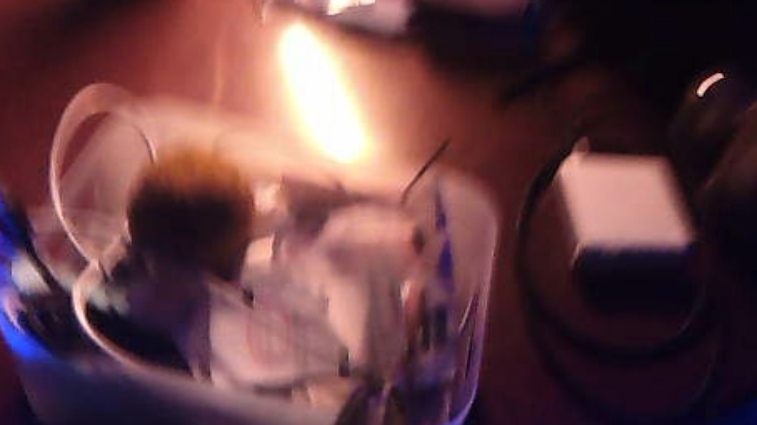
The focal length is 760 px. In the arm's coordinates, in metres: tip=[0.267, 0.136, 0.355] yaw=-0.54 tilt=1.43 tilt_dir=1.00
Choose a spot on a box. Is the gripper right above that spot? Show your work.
Box: pixel (240, 327)
Going straight down, the gripper lands: below the picture
Gap right in the picture ≈ -0.047 m
Gap up in the picture ≈ 0.160 m
Picture right, in the arm's axes = (cos(yaw), sin(yaw)) = (cos(-0.54), sin(-0.54)) = (0.858, -0.514)
Picture up, in the arm's axes = (-sin(yaw), cos(yaw)) = (0.514, 0.858)
Move = gap right × picture right + gap up × picture up = -0.047 × (0.858, -0.514) + 0.160 × (0.514, 0.858) = (0.042, 0.161) m
Goal = tip + move = (0.267, 0.136) + (0.042, 0.161) = (0.309, 0.297) m
Length of the move = √(0.042² + 0.161²) = 0.166 m
Lined up (within 0.02 m)? 0.166 ≥ 0.02, so no
